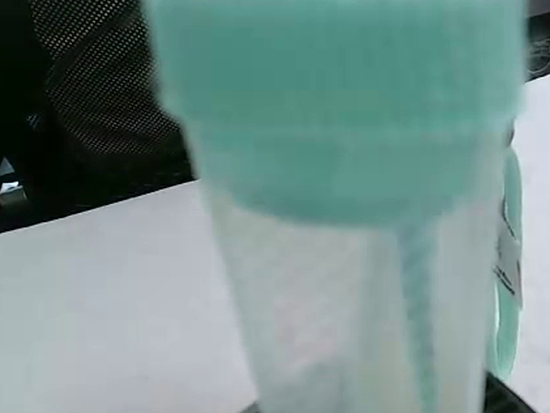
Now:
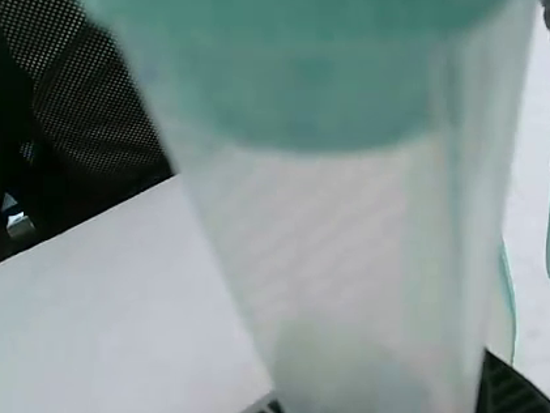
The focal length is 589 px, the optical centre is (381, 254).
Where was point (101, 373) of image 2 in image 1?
[79, 368]
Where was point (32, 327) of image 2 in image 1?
[13, 307]
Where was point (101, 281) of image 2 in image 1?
[93, 274]
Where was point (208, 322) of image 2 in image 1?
[198, 336]
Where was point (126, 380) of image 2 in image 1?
[104, 381]
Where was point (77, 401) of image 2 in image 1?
[50, 393]
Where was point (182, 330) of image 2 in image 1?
[170, 339]
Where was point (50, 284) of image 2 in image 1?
[39, 266]
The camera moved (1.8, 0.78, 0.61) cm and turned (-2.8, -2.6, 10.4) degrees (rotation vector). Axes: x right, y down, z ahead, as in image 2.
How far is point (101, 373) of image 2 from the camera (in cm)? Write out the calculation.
In image 1: (79, 368)
Lens distortion: small
With the camera's turn undone = (79, 368) rotated by (2.8, 2.6, -10.4) degrees = (137, 385)
Parallax in x = 137 - 101 = 36 px
Pixels from centre = 137 - 381 = -244 px
Depth = (focal length × move right - pixels from centre × move ahead) / parallax = (589 × 1.8 - (-244) × 0.61) / 36 = (1060.2 - (-148.84)) / 36 = 1209.04 / 36 = 33.6 cm
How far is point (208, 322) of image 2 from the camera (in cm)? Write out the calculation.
In image 1: (198, 336)
Lens distortion: small
With the camera's turn undone = (198, 336) rotated by (2.8, 2.6, -10.4) degrees = (243, 335)
Parallax in x = 243 - 208 = 35 px
Pixels from centre = 243 - 381 = -138 px
Depth = (focal length × move right - pixels from centre × move ahead) / parallax = (589 × 1.8 - (-138) × 0.61) / 35 = (1060.2 - (-84.18)) / 35 = 1144.38 / 35 = 32.7 cm
